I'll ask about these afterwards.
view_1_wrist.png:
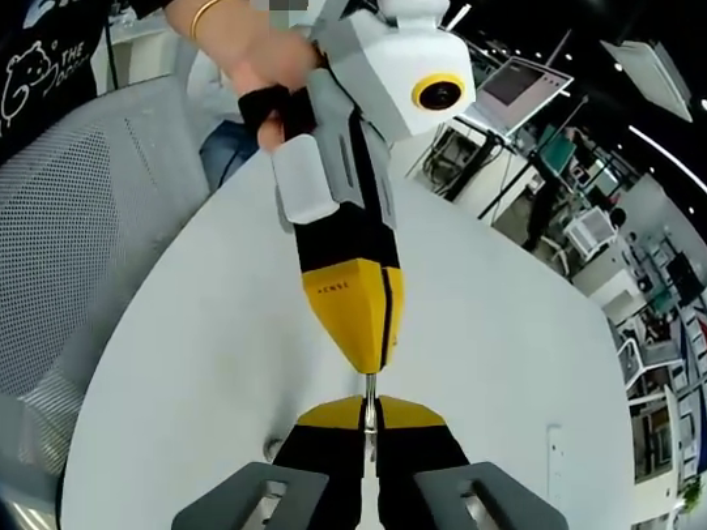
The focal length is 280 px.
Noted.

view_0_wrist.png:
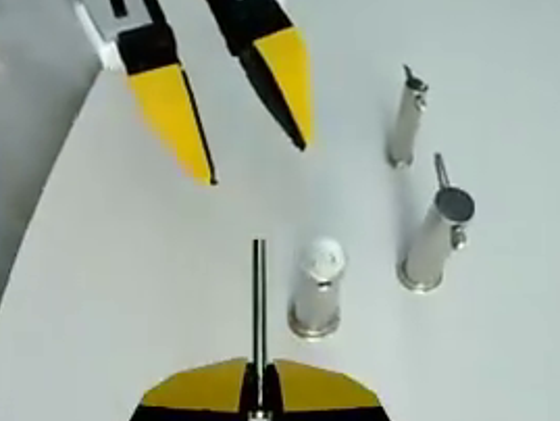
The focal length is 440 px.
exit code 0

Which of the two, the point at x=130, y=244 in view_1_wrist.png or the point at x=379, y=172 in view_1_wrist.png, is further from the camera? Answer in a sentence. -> Measured from the camera, the farther of the point at x=130, y=244 in view_1_wrist.png and the point at x=379, y=172 in view_1_wrist.png is the point at x=130, y=244 in view_1_wrist.png.
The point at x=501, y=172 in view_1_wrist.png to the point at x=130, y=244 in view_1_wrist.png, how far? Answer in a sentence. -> A straight line from the point at x=501, y=172 in view_1_wrist.png to the point at x=130, y=244 in view_1_wrist.png would be 2159 mm long.
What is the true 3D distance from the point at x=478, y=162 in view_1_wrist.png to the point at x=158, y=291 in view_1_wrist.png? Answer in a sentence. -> The 3D distance between the point at x=478, y=162 in view_1_wrist.png and the point at x=158, y=291 in view_1_wrist.png comes to 872 mm.
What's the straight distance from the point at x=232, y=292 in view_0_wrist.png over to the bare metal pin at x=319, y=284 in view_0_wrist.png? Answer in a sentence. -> The vector from the point at x=232, y=292 in view_0_wrist.png to the bare metal pin at x=319, y=284 in view_0_wrist.png has a length of 77 mm.
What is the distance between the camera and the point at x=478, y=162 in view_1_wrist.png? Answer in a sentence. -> The distance from the camera to the point at x=478, y=162 in view_1_wrist.png comes out to 768 mm.
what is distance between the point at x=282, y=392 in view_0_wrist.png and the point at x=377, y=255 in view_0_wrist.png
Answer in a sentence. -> The 3D distance between the point at x=282, y=392 in view_0_wrist.png and the point at x=377, y=255 in view_0_wrist.png comes to 152 mm.
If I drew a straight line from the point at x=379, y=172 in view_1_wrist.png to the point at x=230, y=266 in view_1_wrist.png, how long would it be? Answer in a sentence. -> The 3D distance between the point at x=379, y=172 in view_1_wrist.png and the point at x=230, y=266 in view_1_wrist.png comes to 194 mm.
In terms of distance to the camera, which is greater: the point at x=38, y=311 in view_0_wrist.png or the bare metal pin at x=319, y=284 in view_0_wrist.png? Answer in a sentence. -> Between the point at x=38, y=311 in view_0_wrist.png and the bare metal pin at x=319, y=284 in view_0_wrist.png, the greater distance from the camera belongs to the point at x=38, y=311 in view_0_wrist.png.
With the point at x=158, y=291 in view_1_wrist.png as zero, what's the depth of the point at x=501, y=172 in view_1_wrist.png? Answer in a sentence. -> The point at x=501, y=172 in view_1_wrist.png sits deeper in the scene than the point at x=158, y=291 in view_1_wrist.png, by 1563 mm.
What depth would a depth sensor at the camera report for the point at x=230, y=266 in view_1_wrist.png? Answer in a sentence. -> From the lens, the point at x=230, y=266 in view_1_wrist.png is about 270 mm away.
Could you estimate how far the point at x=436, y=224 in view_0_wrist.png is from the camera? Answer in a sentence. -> The point at x=436, y=224 in view_0_wrist.png is at a depth of 183 mm.
